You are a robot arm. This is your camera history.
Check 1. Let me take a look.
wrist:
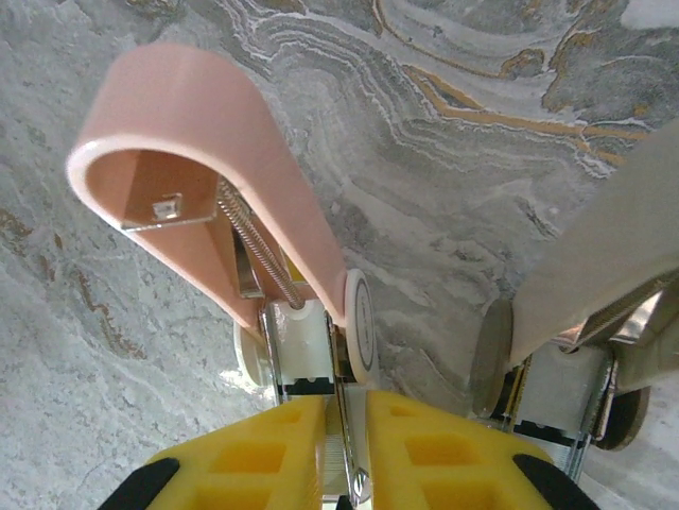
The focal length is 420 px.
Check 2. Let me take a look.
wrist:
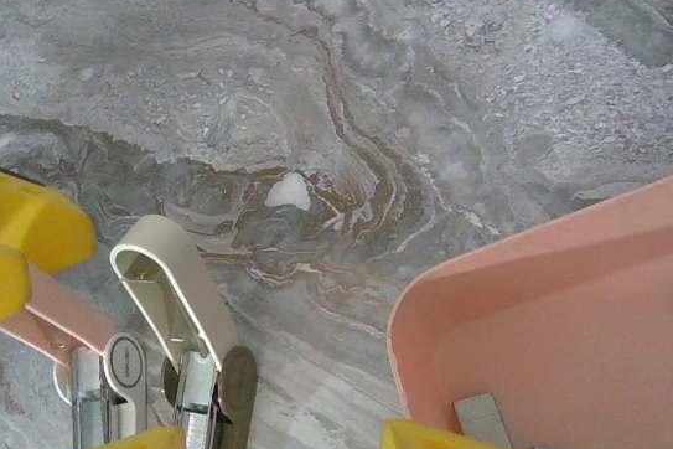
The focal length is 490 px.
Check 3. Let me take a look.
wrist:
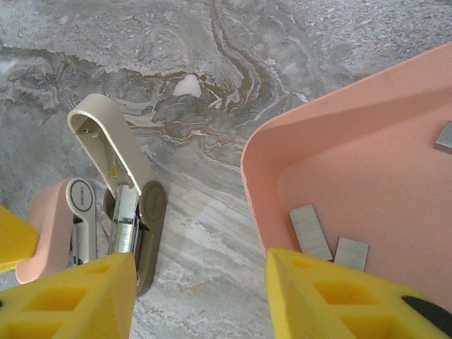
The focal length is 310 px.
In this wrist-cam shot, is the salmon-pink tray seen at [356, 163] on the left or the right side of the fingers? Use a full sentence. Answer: For alignment with the salmon-pink tray seen at [356, 163], the direction of travel is right.
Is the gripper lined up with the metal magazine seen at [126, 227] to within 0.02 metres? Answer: no
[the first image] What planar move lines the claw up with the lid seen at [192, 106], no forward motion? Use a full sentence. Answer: Getting the TCP in line with the lid seen at [192, 106] takes 0.017 metres left and 0.067 metres up.
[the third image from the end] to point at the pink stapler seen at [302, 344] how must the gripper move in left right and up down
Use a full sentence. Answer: Centering the claw on the pink stapler seen at [302, 344] means moving it 0.009 metres left and 0.015 metres up.
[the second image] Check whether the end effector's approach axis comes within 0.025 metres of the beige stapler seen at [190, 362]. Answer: no
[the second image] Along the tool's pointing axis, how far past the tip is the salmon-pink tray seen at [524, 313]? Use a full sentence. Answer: Looking down the gripper's axis, the fingertips are behind the salmon-pink tray seen at [524, 313] by 0.066 metres.
